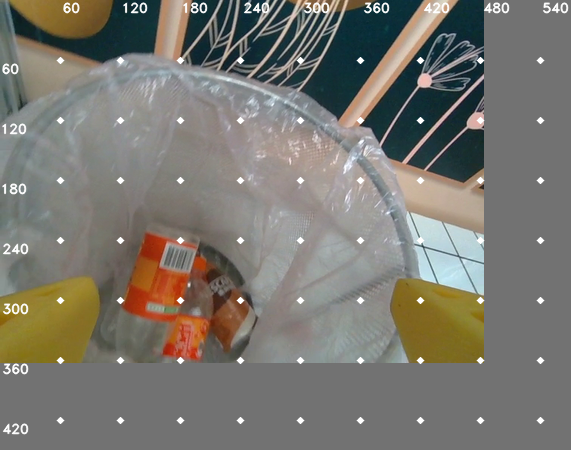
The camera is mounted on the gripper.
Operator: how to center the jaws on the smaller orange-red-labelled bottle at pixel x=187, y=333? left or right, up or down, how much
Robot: left: 5.8 cm; down: 20.9 cm
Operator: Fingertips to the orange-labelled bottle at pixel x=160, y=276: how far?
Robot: approximately 20.9 cm
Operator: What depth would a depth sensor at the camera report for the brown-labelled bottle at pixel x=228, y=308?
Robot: approximately 36.5 cm
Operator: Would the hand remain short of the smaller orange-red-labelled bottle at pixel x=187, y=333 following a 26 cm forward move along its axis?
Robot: no
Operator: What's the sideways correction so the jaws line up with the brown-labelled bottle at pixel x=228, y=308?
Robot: left: 1.7 cm
